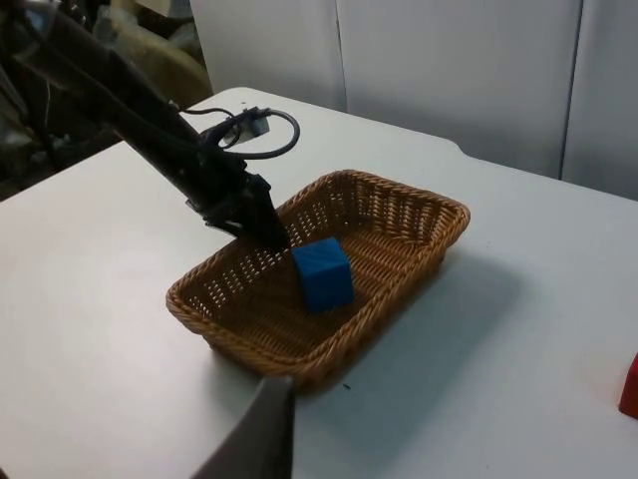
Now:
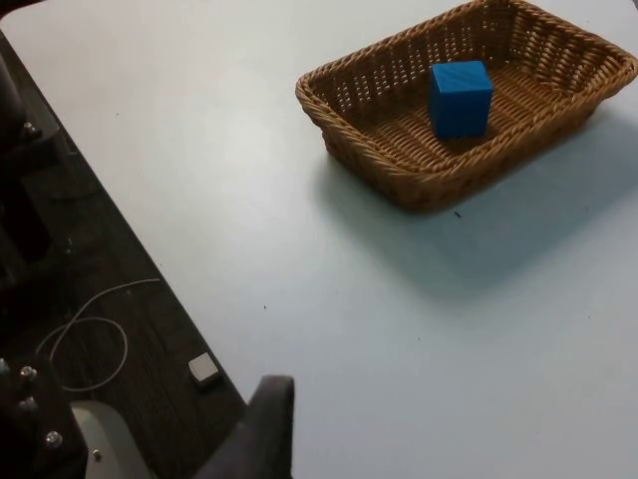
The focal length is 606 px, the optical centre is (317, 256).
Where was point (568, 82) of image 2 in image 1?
[416, 233]
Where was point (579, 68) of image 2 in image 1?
[421, 220]
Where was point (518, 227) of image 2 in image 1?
[403, 386]
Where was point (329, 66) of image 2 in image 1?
[195, 271]
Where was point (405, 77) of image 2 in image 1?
[271, 260]
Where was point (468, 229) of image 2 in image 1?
[358, 400]
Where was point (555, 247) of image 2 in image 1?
[441, 400]
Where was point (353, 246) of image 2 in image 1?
hidden
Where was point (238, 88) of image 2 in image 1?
[114, 302]
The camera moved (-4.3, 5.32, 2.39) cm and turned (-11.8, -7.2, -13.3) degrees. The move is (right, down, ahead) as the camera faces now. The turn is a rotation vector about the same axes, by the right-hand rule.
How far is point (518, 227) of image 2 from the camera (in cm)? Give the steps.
Same point in image 1: (403, 386)
Lens distortion: small
With the camera's turn undone = (403, 386) rotated by (11.8, 7.2, 13.3) degrees = (461, 287)
Shift in y = 287 - 227 = 60 px
Pixels from centre = 287 - 256 = 31 px
Depth = (focal length · move down - pixels from centre · move ahead) / shift = (606 · 5.32 - 31 · 2.39) / 60 = (3223.92 - 74.09) / 60 = 3149.83 / 60 = 52.5 cm
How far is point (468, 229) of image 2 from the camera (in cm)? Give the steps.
Same point in image 1: (358, 400)
Lens distortion: small
With the camera's turn undone = (358, 400) rotated by (11.8, 7.2, 13.3) degrees = (413, 289)
Shift in y = 289 - 229 = 60 px
Pixels from centre = 289 - 256 = 33 px
Depth = (focal length · move down - pixels from centre · move ahead) / shift = (606 · 5.32 - 33 · 2.39) / 60 = (3223.92 - 78.87) / 60 = 3145.05 / 60 = 52.4 cm
